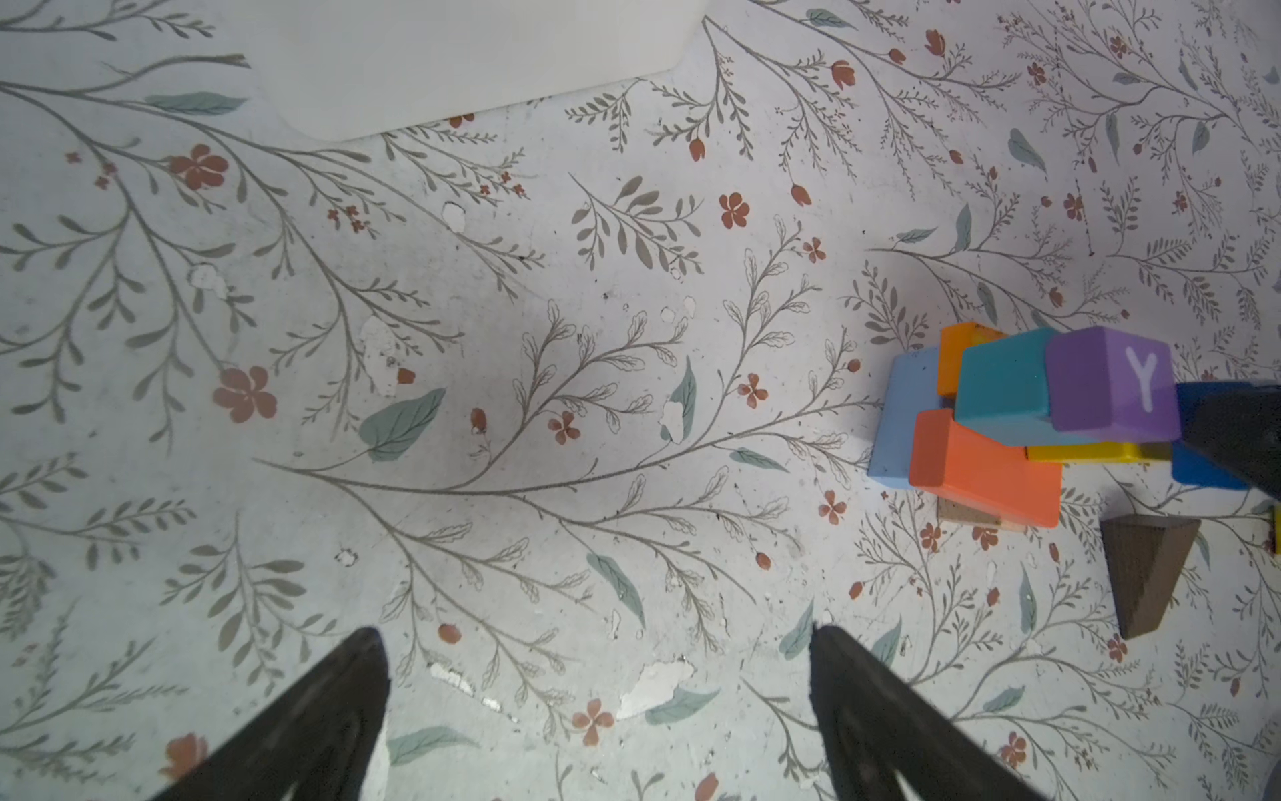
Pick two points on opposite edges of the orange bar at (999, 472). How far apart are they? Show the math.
Actual span ≈ 6.2 cm
Edge pixels: (913, 442), (1060, 493)
Span in pixels = √((1060 - 913)² + (493 - 442)²) = 156 px
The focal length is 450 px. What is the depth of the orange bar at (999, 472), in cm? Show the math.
Distance = focal length · actual span / span in pixels = 450 · 6.2 / 156 = 17.9 cm
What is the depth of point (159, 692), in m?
0.137
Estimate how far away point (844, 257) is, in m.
0.224
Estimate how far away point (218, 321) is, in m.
0.152
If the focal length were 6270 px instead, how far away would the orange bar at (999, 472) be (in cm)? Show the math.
Distance = focal length · actual span / span in pixels = 6270 · 6.2 / 156 = 249.2 cm
